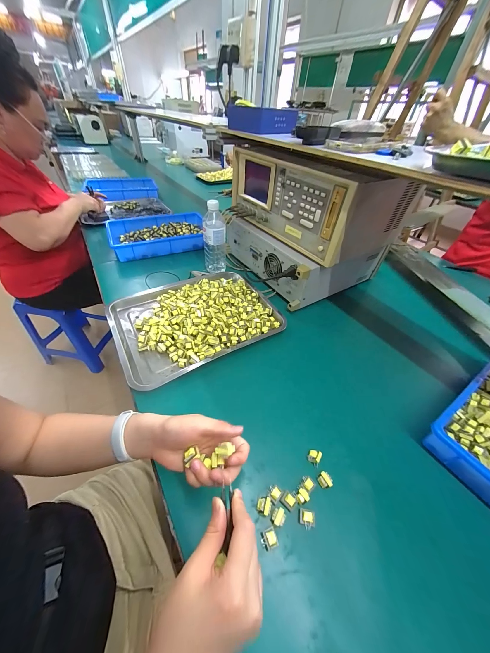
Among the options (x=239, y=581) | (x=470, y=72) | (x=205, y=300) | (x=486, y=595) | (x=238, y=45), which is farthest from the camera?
(x=470, y=72)

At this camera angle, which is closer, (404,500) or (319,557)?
(319,557)

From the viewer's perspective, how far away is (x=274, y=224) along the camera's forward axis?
0.621m

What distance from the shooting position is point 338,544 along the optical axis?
298 mm

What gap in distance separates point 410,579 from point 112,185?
1.751 meters

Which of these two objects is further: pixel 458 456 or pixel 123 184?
pixel 123 184

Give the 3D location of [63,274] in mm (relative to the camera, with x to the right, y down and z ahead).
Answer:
(-726, -207, 887)

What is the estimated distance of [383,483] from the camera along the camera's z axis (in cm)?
34.5

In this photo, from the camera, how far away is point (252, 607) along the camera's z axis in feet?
0.575

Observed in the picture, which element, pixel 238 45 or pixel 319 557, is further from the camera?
pixel 238 45

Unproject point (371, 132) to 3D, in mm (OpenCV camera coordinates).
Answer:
(295, -453, 517)

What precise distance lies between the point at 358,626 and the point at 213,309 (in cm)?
49.9

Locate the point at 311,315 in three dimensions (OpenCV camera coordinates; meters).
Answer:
(0.185, -0.029, 0.611)

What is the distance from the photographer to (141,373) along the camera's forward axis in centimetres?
45.0

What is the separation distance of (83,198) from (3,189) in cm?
22.3

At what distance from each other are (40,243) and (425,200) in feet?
8.958

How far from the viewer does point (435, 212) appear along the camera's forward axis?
1125mm

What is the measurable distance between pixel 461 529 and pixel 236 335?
1.528 feet

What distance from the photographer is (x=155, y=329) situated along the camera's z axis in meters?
0.505

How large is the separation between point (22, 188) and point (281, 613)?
44.78 inches

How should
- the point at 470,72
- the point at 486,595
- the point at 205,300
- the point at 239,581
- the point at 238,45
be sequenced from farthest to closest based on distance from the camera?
the point at 470,72 → the point at 238,45 → the point at 205,300 → the point at 486,595 → the point at 239,581

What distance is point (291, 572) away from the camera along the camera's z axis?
0.275m

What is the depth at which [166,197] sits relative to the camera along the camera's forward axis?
1493 mm
